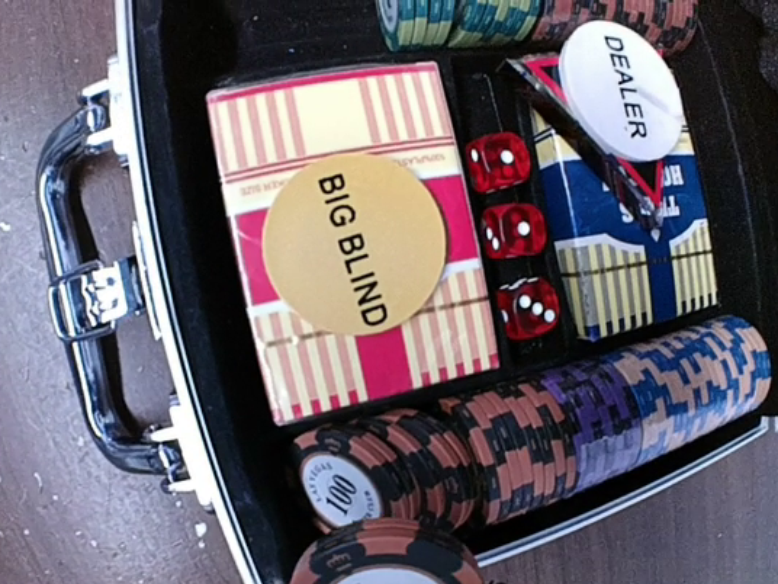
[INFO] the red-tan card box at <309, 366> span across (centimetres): 6.2
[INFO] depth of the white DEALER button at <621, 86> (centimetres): 12.2
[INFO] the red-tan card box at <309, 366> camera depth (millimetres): 127
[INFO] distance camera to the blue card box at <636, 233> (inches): 5.6
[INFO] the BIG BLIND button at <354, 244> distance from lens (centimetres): 12.2
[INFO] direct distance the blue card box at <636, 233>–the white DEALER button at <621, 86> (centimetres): 4.7
